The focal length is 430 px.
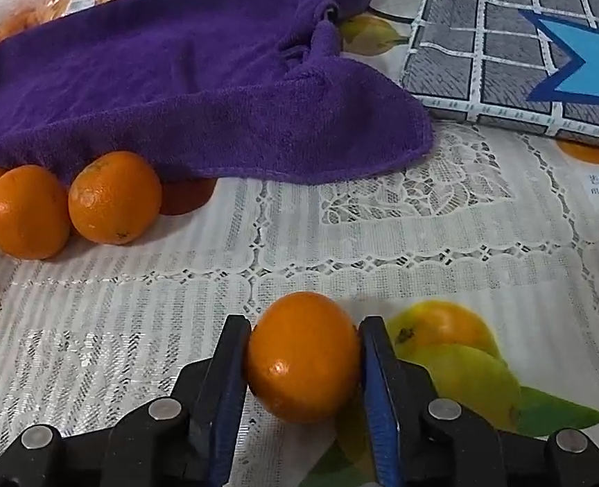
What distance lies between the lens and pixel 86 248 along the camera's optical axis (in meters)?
0.176

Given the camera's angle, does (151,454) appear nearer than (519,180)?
Yes

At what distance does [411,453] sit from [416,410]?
0.035 ft

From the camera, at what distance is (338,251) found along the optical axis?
155mm

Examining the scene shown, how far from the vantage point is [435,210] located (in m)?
0.160

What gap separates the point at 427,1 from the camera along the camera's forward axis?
0.239m

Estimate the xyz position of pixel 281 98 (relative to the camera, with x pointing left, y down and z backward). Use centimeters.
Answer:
(0.7, -5.7, -16.2)

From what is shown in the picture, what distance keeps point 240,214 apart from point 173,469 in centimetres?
12.0

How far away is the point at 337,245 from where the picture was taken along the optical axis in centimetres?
15.7

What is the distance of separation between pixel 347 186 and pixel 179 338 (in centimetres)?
9.0

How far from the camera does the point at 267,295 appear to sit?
5.82 inches

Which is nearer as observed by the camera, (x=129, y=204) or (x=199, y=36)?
(x=129, y=204)

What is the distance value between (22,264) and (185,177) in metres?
0.093

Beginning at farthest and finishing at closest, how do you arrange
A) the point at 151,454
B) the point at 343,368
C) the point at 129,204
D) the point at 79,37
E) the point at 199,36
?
the point at 79,37 > the point at 199,36 > the point at 129,204 > the point at 343,368 > the point at 151,454

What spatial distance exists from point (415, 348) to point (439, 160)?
0.279ft

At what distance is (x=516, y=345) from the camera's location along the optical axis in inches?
4.82

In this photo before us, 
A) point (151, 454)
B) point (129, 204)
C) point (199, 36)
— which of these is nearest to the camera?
point (151, 454)

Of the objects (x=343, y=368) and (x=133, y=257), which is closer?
(x=343, y=368)

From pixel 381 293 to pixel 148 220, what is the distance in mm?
97

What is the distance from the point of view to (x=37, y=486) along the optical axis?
0.178 feet

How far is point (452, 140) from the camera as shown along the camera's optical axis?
18.0 cm

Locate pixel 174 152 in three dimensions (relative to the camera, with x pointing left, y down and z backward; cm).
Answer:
(5.6, -4.0, -18.2)

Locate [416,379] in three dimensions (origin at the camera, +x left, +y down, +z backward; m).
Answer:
(-0.026, 0.031, -0.091)
